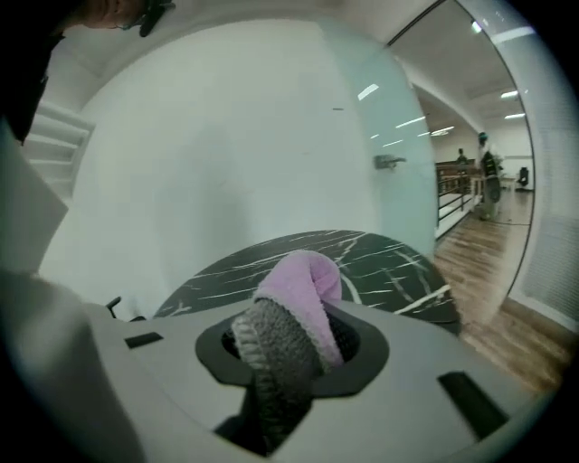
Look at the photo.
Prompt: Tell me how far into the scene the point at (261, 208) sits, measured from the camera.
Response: Approximately 699 millimeters

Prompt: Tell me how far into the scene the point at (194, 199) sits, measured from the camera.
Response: Approximately 624 millimeters

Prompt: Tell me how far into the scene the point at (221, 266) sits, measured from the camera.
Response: Approximately 533 millimeters

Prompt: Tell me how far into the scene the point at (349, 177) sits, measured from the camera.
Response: Approximately 740 millimeters

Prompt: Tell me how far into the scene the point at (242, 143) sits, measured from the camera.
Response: Approximately 622 millimeters

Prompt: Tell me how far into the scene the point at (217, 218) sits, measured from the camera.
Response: Approximately 664 millimeters

